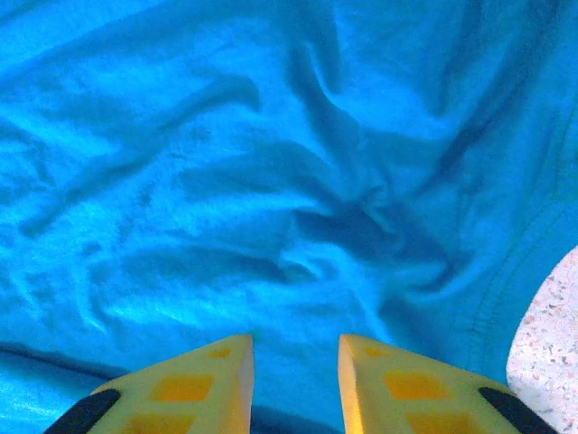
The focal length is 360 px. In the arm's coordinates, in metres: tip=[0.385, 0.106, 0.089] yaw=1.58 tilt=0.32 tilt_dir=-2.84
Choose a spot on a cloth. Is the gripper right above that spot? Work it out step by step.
Cloth: pixel (295, 174)
Spot straight below the gripper: (310, 272)
Error right in the picture ≈ -0.007 m
Error up in the picture ≈ 0.045 m
Picture right, in the arm's axes = (cos(yaw), sin(yaw)) = (cos(1.58), sin(1.58)) = (-0.009, 1.000)
Picture up, in the arm's axes = (-sin(yaw), cos(yaw)) = (-1.000, -0.009)
Move = error right * picture right + error up * picture up = -0.007 * (-0.009, 1.000) + 0.045 * (-1.000, -0.009) = (-0.045, -0.007) m
Goal = tip + move = (0.385, 0.106) + (-0.045, -0.007) = (0.340, 0.099) m
Distance to move = sqrt((-0.045)^2 + (-0.007)^2) = 0.046 m
Lined up (within 0.02 m)? 0.046 >= 0.02, so no
